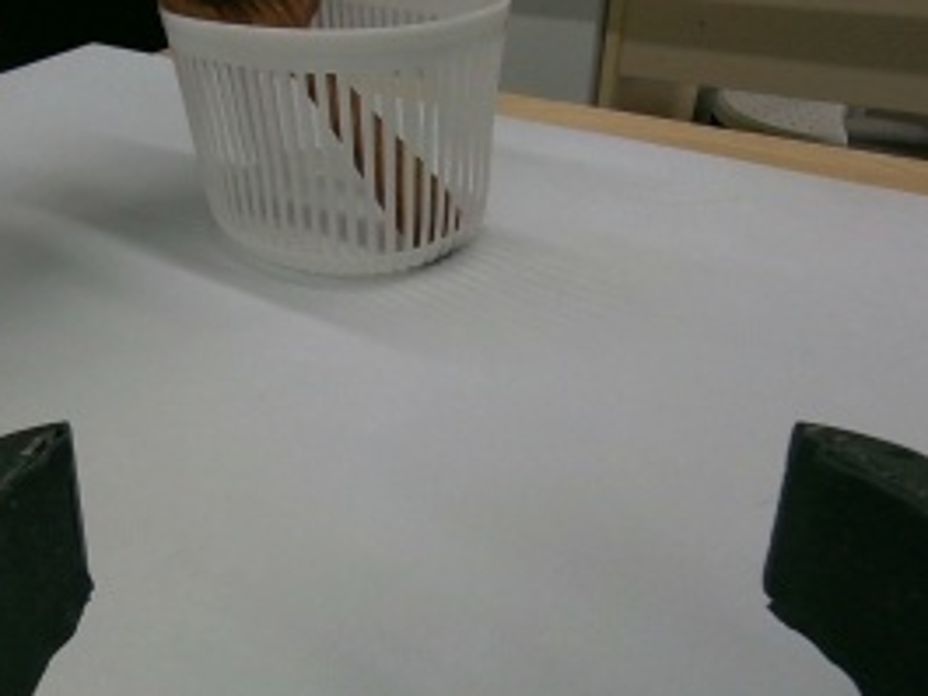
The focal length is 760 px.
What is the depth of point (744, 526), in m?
0.198
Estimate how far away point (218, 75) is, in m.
0.274
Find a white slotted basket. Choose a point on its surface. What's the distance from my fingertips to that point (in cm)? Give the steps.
Where the fingertips would meet: at (416, 449), depth ≈ 11.2 cm
White slotted basket: at (344, 106), depth ≈ 26.1 cm
Ahead = object depth − fingertip depth = 26.1 − 11.2 = 14.9 cm
Right of the fingertips ≈ -1.3 cm
Down from the fingertips ≈ -10.9 cm
Straight-line distance = √(ahead² + right² + down²) = √(14.9² + (-1.3)² + (-10.9)²) = 18.5 cm
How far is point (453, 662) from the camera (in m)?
0.173
